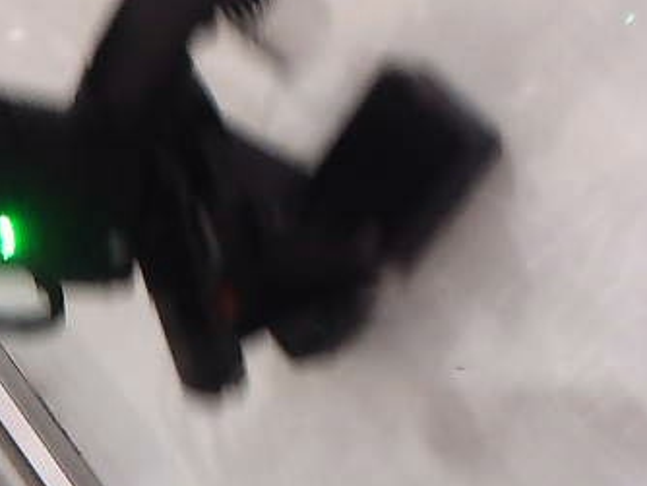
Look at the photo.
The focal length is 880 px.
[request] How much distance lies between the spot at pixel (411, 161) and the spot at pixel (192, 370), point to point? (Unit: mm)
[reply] 117 mm
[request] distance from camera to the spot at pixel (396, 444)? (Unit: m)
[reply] 0.378 m
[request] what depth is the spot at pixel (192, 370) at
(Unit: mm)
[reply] 263 mm
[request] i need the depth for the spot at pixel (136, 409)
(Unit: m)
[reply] 0.477 m
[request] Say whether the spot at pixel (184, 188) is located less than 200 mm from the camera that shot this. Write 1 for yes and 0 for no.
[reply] 0
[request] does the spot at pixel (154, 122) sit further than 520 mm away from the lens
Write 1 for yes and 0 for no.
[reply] 0
